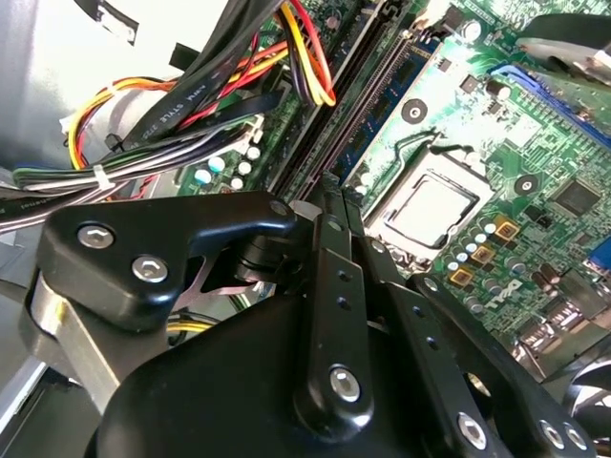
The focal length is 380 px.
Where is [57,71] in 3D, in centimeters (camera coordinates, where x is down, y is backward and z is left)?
(-7.6, -18.1, 11.9)

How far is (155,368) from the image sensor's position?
0.059 m

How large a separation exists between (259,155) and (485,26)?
109 millimetres

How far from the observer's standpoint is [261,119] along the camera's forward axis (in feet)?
0.504

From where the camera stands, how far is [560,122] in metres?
0.178

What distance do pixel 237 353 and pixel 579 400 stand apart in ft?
0.668

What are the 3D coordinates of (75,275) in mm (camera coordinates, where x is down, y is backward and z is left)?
(9, -67, 41)

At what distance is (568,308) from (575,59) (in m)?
0.178

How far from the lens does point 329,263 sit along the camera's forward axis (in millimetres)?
95

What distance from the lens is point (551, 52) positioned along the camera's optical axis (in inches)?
4.84

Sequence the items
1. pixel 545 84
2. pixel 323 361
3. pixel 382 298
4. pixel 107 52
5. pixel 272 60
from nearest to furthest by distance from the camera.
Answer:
pixel 323 361 < pixel 382 298 < pixel 272 60 < pixel 545 84 < pixel 107 52

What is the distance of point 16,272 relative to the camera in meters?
0.198

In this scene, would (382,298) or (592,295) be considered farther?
(592,295)

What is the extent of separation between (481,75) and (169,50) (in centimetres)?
13.0

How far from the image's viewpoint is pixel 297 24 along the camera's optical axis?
0.114m

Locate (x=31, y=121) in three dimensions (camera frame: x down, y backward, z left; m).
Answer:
(-0.054, -0.193, 0.140)

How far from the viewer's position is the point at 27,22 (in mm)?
169

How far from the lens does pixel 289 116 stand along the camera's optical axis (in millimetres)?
167

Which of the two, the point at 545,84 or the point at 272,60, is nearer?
the point at 272,60

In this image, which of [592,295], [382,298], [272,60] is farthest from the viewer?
[592,295]

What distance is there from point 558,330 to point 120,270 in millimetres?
266

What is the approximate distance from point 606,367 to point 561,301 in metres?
0.058
